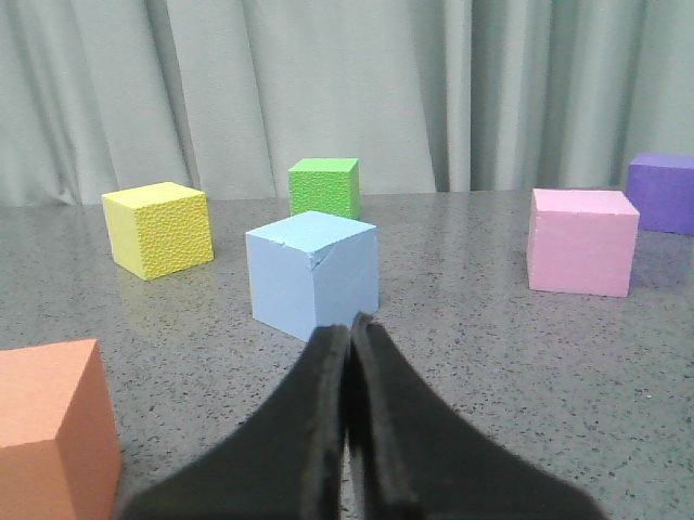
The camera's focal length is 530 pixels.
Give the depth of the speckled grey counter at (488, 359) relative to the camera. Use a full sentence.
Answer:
The scene depth at the speckled grey counter at (488, 359) is 29.6 cm.
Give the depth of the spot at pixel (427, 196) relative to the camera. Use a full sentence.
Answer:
The scene depth at the spot at pixel (427, 196) is 62.4 cm.
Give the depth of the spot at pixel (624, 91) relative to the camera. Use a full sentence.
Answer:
The scene depth at the spot at pixel (624, 91) is 64.0 cm.
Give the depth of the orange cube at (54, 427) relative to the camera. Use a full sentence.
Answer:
The scene depth at the orange cube at (54, 427) is 16.1 cm.
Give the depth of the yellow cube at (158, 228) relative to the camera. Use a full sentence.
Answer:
The scene depth at the yellow cube at (158, 228) is 41.3 cm.
